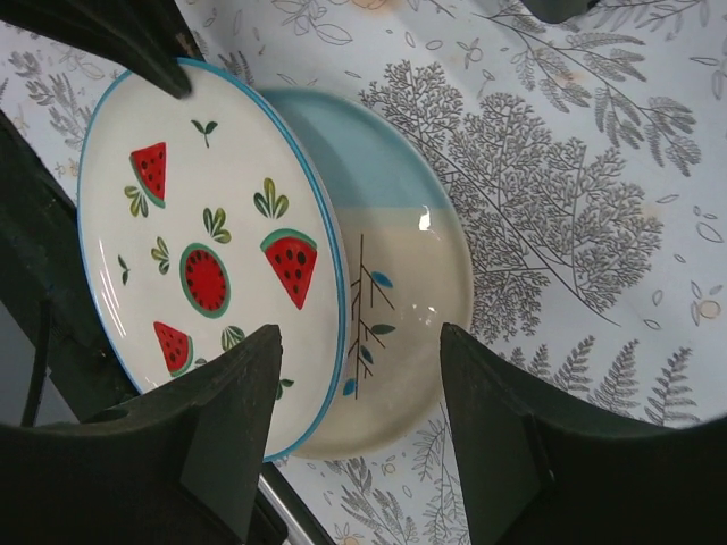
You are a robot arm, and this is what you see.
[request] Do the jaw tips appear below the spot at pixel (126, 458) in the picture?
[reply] No.
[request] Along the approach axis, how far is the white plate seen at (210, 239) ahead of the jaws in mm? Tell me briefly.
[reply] Approximately 84 millimeters.
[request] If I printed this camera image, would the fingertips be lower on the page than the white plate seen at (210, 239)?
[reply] Yes.
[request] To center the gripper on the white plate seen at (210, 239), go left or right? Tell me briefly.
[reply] It's left for the white plate seen at (210, 239).
